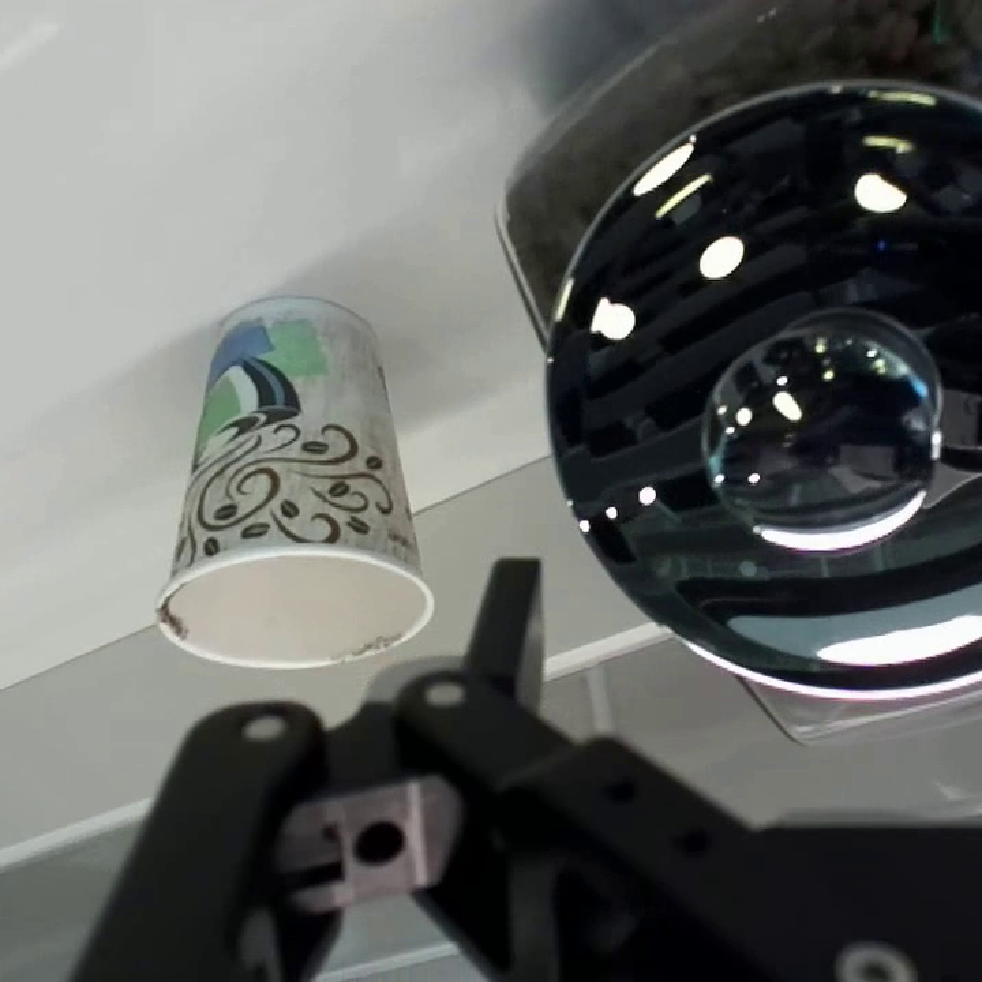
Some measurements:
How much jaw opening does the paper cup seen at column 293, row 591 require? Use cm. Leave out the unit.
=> 7.2
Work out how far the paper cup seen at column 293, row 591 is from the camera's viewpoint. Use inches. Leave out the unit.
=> 14.0
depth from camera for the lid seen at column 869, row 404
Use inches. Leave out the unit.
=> 7.5
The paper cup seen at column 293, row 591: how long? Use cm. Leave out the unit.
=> 13.1
